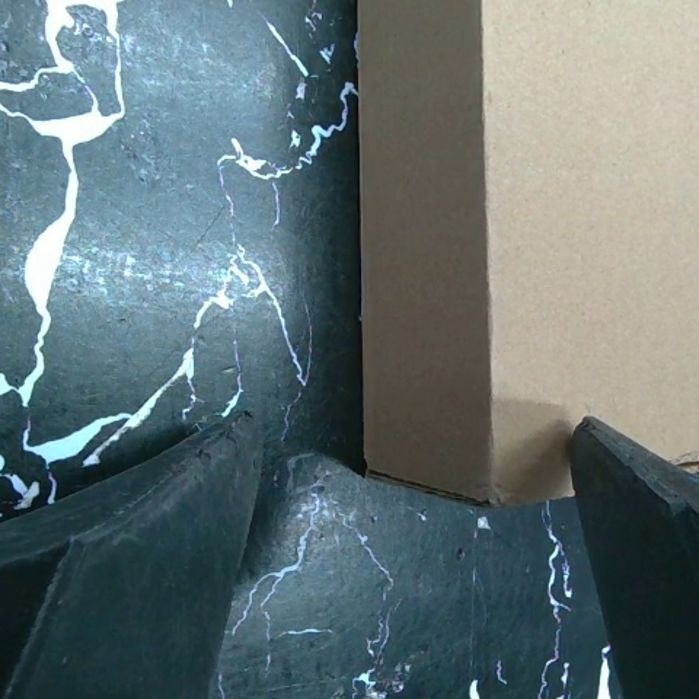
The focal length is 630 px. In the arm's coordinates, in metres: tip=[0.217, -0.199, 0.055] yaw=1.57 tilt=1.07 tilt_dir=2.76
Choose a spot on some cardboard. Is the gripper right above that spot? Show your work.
Cardboard: at (607, 261)
Spot straight below the gripper: (333, 425)
Error right in the image ≈ 0.045 m
Error up in the image ≈ 0.043 m
Image right, in the arm's axes = (cos(yaw), sin(yaw)) = (cos(1.57), sin(1.57)) = (0.001, 1.000)
Image up, in the arm's axes = (-sin(yaw), cos(yaw)) = (-1.000, 0.001)
Move = error right * image right + error up * image up = 0.045 * (0.001, 1.000) + 0.043 * (-1.000, 0.001) = (-0.043, 0.045) m
Target = tip + move = (0.217, -0.199) + (-0.043, 0.045) = (0.174, -0.154) m
Length of the move = sqrt((-0.043)^2 + 0.045^2) = 0.062 m
Lined up (within 0.02 m)? 0.062 >= 0.02, so no
